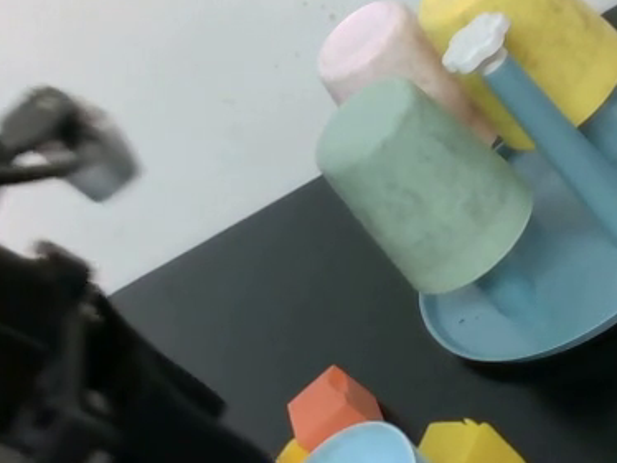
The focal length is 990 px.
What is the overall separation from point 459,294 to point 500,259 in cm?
8.7

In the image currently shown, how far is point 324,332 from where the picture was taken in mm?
577

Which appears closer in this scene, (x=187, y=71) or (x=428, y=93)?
(x=428, y=93)

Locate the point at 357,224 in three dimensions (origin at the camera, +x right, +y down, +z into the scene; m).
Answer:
(0.030, -0.004, 0.623)

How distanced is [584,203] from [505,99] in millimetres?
65

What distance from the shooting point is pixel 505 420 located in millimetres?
427

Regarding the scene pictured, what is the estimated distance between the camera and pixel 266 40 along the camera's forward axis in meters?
0.655

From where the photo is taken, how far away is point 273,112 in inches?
27.50

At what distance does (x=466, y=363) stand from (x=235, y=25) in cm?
29.4

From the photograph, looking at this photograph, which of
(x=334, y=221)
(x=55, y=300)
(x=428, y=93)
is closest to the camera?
(x=55, y=300)

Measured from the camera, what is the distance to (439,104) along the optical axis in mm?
403

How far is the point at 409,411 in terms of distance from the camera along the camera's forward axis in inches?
18.77

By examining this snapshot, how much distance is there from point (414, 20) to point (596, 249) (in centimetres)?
13.0

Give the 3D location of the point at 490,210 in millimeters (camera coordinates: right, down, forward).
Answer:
(74, -9, 401)

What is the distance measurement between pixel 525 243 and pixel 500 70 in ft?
0.402

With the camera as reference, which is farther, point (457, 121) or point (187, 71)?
point (187, 71)

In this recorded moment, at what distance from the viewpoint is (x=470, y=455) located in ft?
1.253

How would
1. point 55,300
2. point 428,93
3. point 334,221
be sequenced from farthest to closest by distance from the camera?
point 334,221 → point 428,93 → point 55,300

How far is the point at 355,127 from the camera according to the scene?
398 millimetres

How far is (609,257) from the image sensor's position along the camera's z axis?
0.433 meters

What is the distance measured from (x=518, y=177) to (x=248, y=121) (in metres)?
0.320

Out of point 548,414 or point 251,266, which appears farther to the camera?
point 251,266

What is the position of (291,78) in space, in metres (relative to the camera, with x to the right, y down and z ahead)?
(-0.011, -0.103, 0.674)
